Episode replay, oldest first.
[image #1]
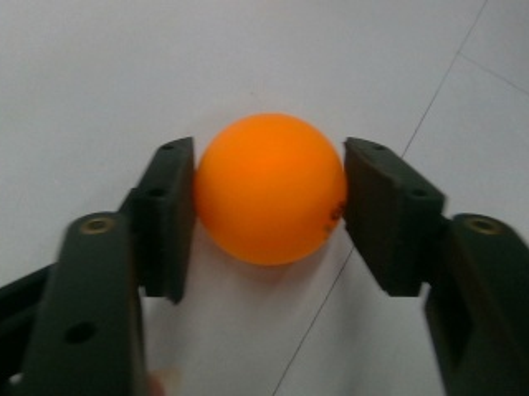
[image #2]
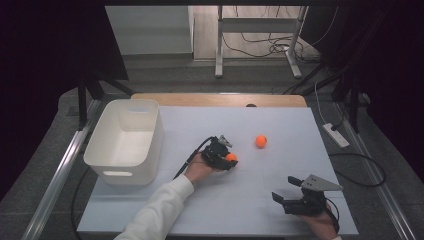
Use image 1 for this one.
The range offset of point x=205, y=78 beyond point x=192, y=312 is 1 in.
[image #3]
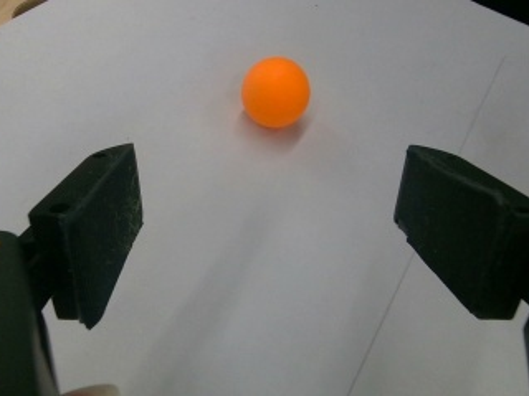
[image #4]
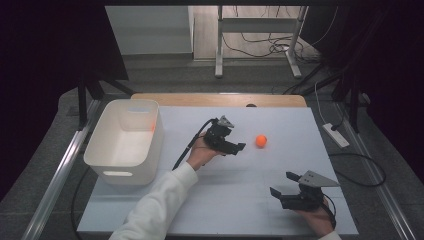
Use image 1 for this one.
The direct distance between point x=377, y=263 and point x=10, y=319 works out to 3 in.
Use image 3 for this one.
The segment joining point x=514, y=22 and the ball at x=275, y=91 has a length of 11 in.
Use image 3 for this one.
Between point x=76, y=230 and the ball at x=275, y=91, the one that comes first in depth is point x=76, y=230.
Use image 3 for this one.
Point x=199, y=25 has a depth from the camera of 10 in.
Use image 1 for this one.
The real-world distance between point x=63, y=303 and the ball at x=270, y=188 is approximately 2 in.
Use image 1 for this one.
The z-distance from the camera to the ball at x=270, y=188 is 3 in.
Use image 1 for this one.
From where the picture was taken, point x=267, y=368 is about 4 in away.
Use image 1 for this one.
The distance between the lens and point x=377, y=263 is 3 in.
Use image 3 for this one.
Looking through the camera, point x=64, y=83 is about 9 in away.
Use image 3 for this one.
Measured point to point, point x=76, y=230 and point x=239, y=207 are 5 in apart.
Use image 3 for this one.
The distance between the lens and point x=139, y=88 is 9 in.
